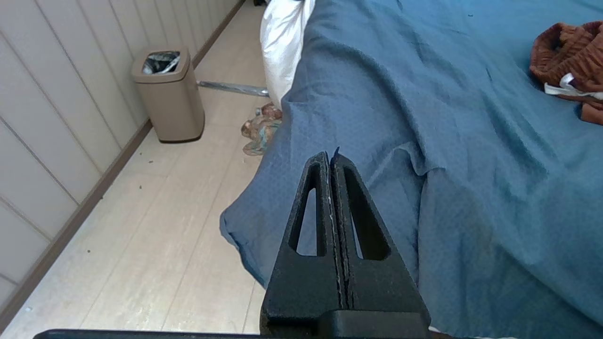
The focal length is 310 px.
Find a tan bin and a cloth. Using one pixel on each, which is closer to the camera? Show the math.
Tan bin: pixel (168, 90), depth ≈ 99.4 cm
Cloth: pixel (566, 57), depth ≈ 41.9 cm
Compare the depths: 41.9 < 99.4
Closer to the camera: cloth
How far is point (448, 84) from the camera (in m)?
0.425
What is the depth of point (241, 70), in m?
1.478
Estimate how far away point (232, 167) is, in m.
1.091
